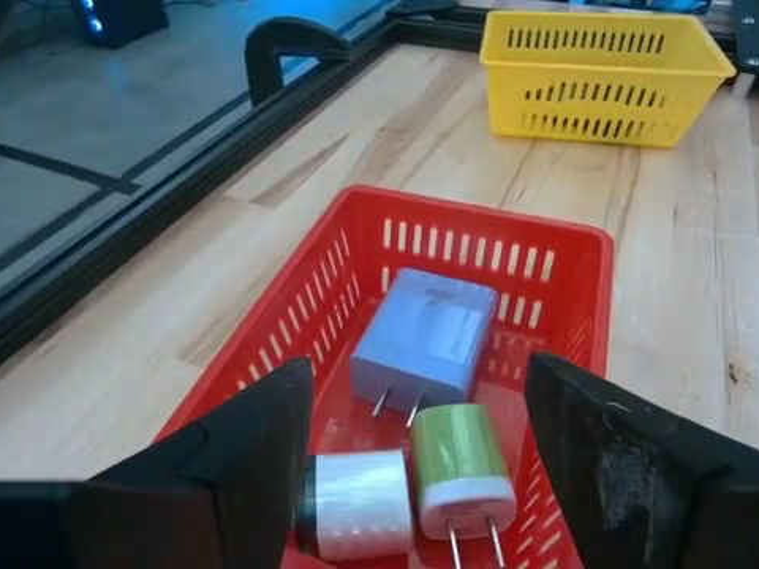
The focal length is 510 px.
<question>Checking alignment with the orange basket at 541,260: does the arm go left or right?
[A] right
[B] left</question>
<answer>A</answer>
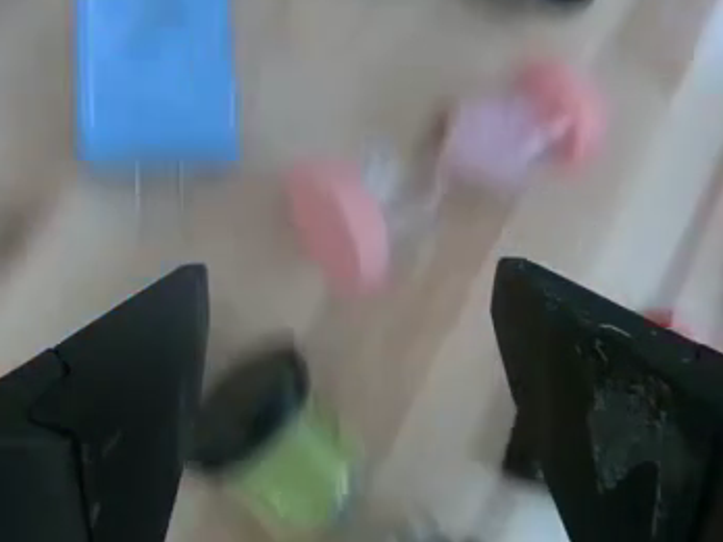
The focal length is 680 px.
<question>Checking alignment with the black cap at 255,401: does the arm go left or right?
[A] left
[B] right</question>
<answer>A</answer>
